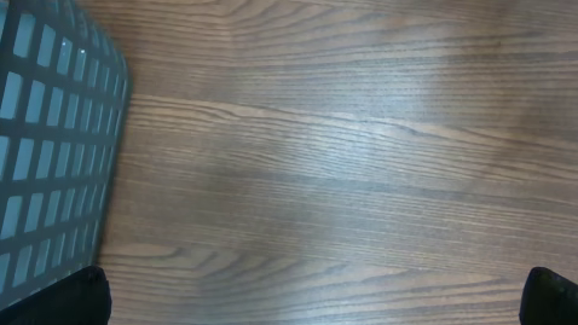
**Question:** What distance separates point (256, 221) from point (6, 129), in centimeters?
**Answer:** 25.6 centimeters

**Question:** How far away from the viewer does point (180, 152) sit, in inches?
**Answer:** 17.3 inches

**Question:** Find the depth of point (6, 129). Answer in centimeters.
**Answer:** 22.9 centimeters

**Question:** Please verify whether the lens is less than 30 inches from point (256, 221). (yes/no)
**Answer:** Yes

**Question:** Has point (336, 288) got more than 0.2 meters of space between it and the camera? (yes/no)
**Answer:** Yes

